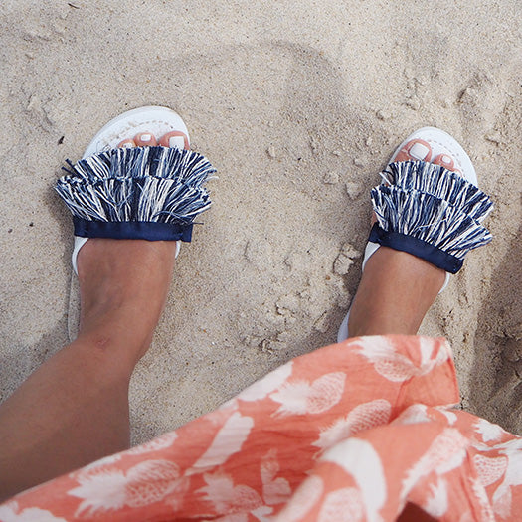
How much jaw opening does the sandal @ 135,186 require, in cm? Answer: about 11.5 centimetres
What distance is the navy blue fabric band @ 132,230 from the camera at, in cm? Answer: about 63.5 centimetres
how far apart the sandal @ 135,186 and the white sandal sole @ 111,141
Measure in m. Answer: about 0.048 metres
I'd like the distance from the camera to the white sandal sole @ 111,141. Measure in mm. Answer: about 644 millimetres
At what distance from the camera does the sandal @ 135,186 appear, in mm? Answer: about 631 millimetres
